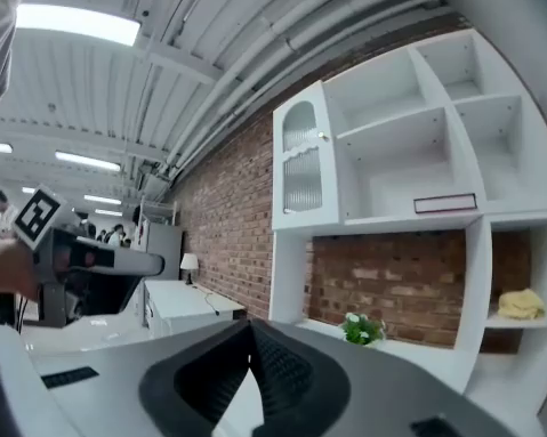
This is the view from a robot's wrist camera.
Does the surface at (107,134) appear deeper in the image than the surface at (103,344)?
[A] No
[B] Yes
-> B
How far from the camera would you say the surface at (295,102) is?
[A] 76 centimetres
[B] 53 centimetres
-> A
Looking at this photo, is the surface at (270,89) or the surface at (130,160) farther from where the picture was taken?
[A] the surface at (130,160)
[B] the surface at (270,89)
-> A
How far does the surface at (199,129) lie from the point of view of this shot?
[A] 289 centimetres
[B] 202 centimetres
[C] 142 centimetres
-> B
What's the camera depth reading for the surface at (186,156)?
[A] 26 centimetres
[B] 53 centimetres
[C] 108 centimetres
[D] 222 centimetres
-> D
How far do you reckon the surface at (199,129) is from the surface at (107,134)?
[A] 365 centimetres
[B] 170 centimetres
[C] 784 centimetres
-> B
